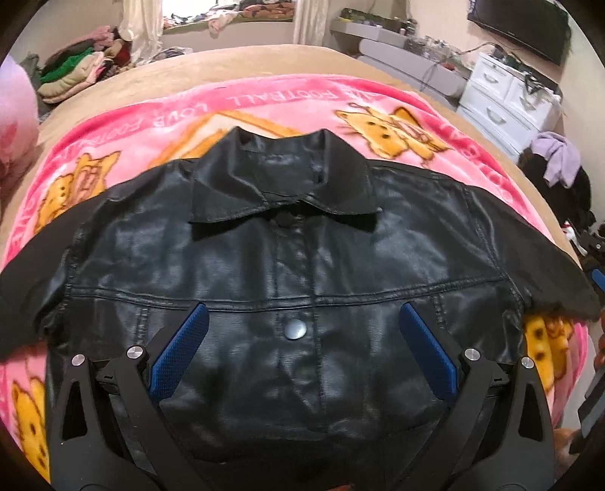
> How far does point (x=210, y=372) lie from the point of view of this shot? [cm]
Around 13.1 centimeters.
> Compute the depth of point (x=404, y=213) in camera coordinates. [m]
About 0.224 meters.
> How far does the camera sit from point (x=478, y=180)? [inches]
Approximately 11.9 inches.
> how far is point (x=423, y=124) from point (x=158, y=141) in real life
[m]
The distance is about 0.505 meters.
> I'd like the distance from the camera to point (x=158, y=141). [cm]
Depth: 30.3 centimeters.
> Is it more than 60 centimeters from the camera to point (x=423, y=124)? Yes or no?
No.
